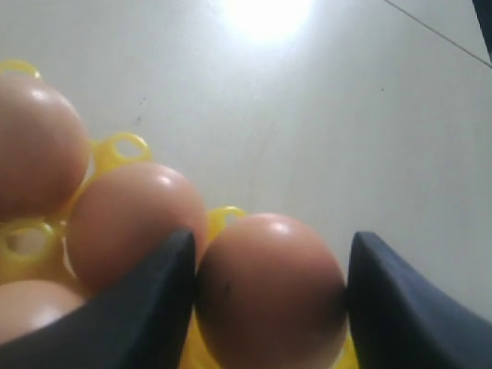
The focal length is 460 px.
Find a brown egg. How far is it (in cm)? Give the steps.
Pixel: (36, 144)
Edges: (37, 79), (37, 215)
Size in the image = 215 − 79 = 136 px
Actual size ≈ 4.2 cm
Distance = focal length × actual size / size in the image = 460 × 4.2 / 136 = 14.2 cm
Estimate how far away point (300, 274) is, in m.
0.11
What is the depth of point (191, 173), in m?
0.24
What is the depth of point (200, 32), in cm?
31.5
